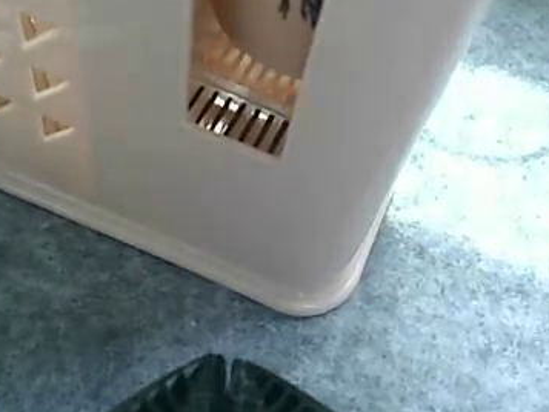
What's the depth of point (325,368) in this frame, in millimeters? 179 mm
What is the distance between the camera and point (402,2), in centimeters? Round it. 11 cm
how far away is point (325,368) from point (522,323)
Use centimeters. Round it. 6 cm
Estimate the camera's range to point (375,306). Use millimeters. 192 mm
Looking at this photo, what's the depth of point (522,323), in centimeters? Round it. 20 cm
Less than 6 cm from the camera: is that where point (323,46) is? no
